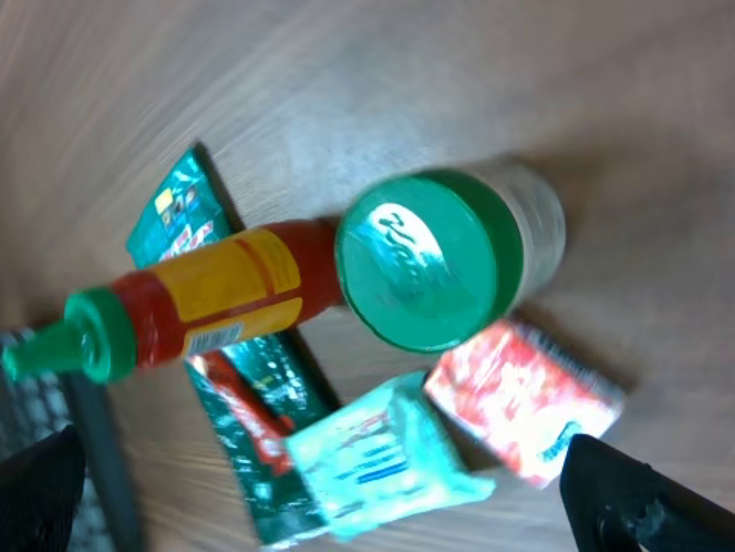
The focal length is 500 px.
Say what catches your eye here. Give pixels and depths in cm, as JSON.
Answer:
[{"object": "jar", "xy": [440, 262], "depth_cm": 17.3}, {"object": "bottle", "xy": [198, 292], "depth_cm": 22.0}]

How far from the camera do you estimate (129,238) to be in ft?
1.39

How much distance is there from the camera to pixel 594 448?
0.291 ft

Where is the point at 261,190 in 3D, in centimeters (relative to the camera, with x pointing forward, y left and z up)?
(33.4, 7.3, 5.8)

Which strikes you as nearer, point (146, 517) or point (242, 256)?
point (242, 256)

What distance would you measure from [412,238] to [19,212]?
641 millimetres

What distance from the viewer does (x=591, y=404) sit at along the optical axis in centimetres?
22.0

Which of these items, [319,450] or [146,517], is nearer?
[319,450]

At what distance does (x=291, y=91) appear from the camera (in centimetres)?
29.9

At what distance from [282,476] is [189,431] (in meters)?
0.15

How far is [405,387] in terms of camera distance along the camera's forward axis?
0.28m

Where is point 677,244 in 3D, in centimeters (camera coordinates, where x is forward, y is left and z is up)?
(20.5, -12.1, 1.2)

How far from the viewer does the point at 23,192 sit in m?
0.58

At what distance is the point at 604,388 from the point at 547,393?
0.02 meters

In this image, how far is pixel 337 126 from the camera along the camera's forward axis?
0.936 ft

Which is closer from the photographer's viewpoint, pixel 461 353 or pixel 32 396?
pixel 461 353

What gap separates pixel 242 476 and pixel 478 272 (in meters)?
0.32

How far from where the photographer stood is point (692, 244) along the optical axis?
202mm
